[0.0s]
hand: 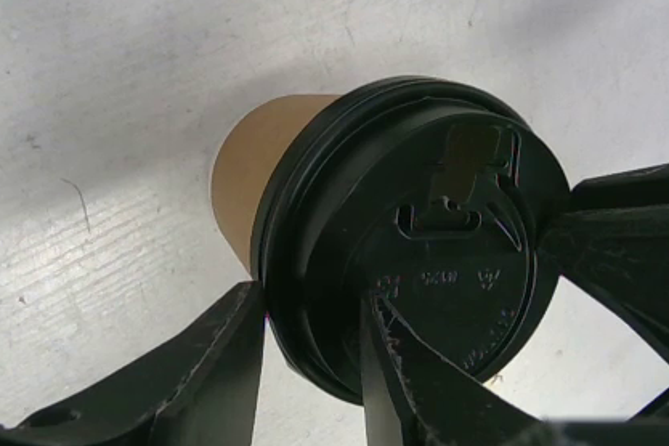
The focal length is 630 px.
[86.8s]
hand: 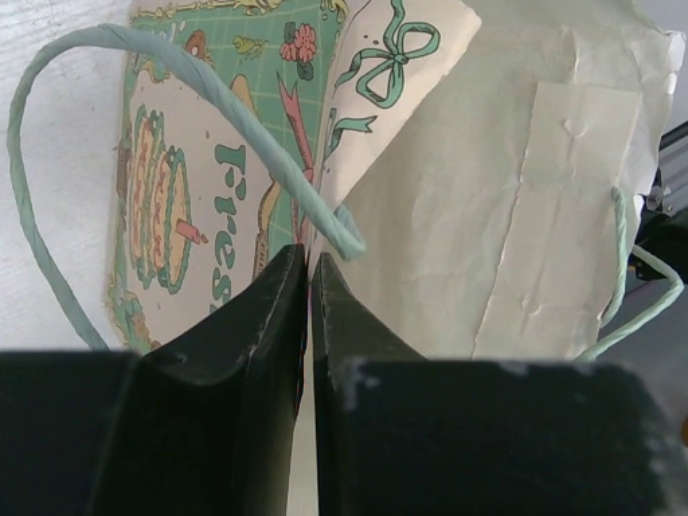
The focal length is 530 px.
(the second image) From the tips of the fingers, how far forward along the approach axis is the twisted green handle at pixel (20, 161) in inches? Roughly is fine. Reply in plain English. 6 inches along the approach axis.
